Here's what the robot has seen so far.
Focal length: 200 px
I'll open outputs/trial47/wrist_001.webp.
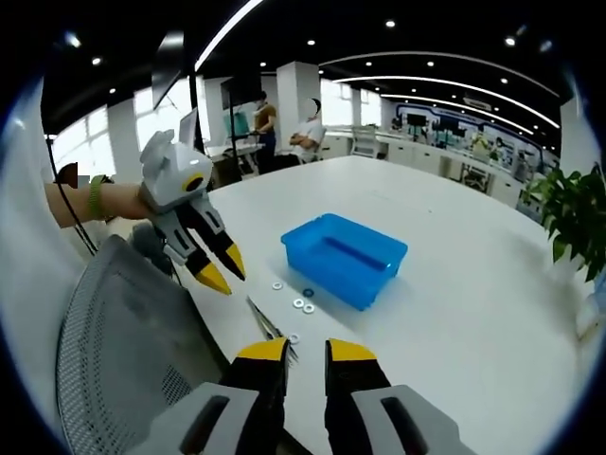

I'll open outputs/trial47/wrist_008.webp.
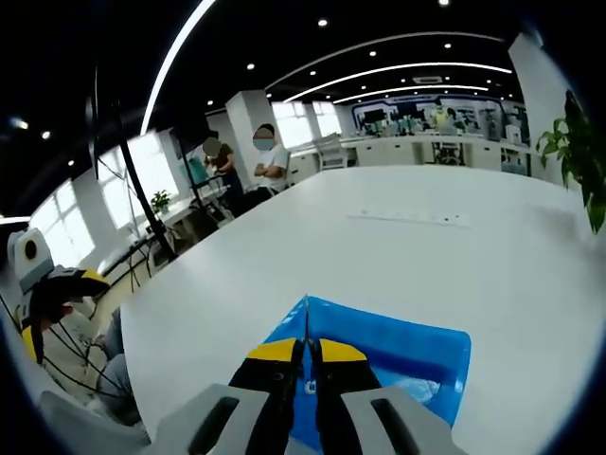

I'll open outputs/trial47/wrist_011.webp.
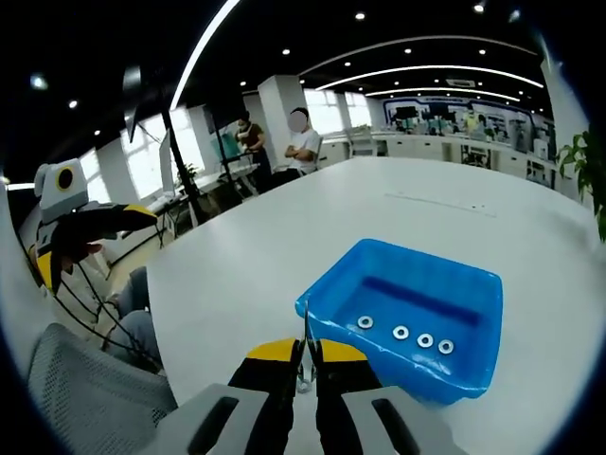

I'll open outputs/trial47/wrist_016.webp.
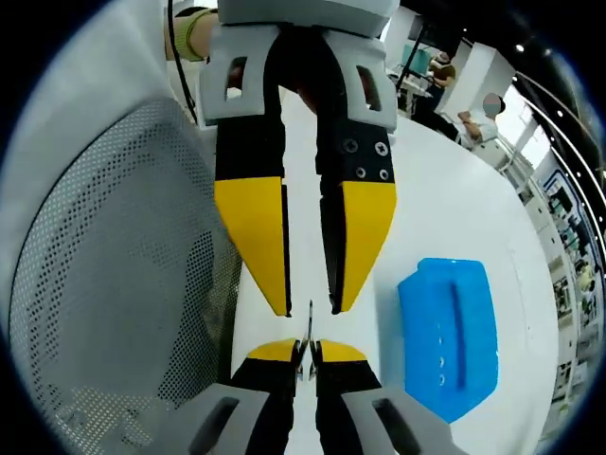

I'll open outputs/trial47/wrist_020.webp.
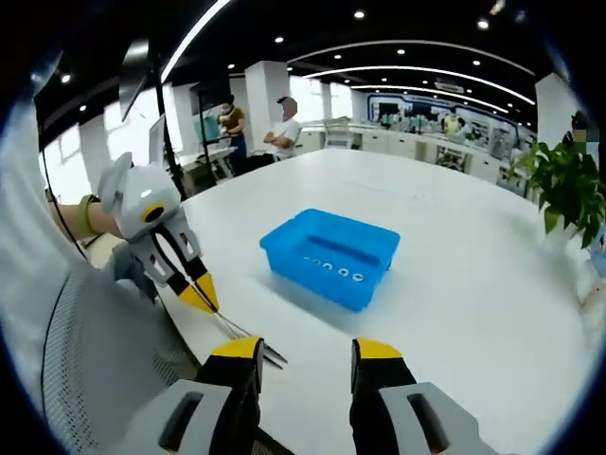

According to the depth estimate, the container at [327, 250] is 32.4 centimeters from the camera.
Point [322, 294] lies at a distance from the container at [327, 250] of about 9.1 centimeters.
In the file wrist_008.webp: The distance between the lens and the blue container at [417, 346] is 13.9 centimeters.
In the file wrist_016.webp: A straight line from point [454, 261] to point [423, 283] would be 5.6 centimeters long.
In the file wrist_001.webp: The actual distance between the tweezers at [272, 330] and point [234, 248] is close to 11.5 centimeters.
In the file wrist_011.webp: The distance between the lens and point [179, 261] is 40.6 centimeters.
